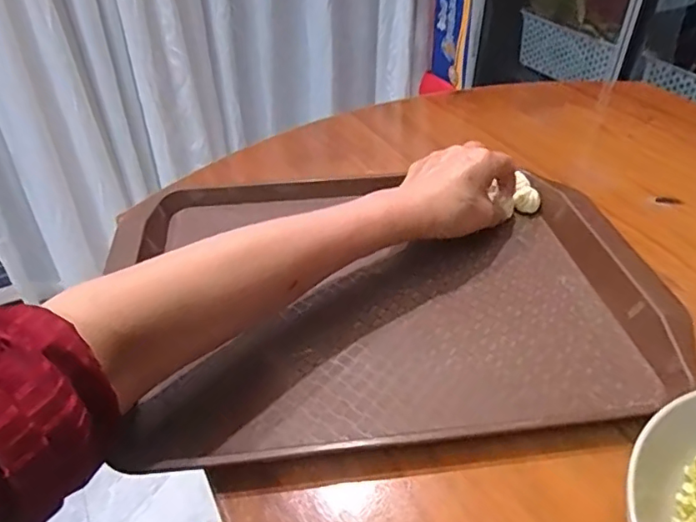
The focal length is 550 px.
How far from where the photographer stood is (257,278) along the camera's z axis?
1.097 feet

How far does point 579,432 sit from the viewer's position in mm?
344

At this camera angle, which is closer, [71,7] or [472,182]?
[472,182]

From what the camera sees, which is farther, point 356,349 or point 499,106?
point 499,106

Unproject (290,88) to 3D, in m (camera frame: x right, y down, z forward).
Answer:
(-0.172, -0.513, 1.639)

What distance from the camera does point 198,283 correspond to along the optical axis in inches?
12.25

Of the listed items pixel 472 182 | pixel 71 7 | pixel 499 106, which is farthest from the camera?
pixel 71 7

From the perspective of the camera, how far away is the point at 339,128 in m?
0.713

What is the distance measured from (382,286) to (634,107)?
0.521m

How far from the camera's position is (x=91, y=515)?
115.9cm

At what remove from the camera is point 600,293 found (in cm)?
44.7

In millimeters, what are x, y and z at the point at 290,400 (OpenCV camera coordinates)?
(-38, 93, 365)

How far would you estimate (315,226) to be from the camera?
0.367 meters

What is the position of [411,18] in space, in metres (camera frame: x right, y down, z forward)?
(0.194, -0.743, 1.698)

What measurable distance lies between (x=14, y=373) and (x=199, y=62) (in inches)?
52.25

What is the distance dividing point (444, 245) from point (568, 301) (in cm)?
11.1

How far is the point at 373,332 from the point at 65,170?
132.0cm

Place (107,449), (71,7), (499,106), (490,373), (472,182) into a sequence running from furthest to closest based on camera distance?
1. (71,7)
2. (499,106)
3. (472,182)
4. (490,373)
5. (107,449)

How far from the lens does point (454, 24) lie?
1.563 metres

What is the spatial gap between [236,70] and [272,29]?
0.154 meters

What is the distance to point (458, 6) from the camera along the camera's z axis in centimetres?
153.3

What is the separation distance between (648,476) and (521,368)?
0.112 metres

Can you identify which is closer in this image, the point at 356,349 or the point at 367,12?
the point at 356,349
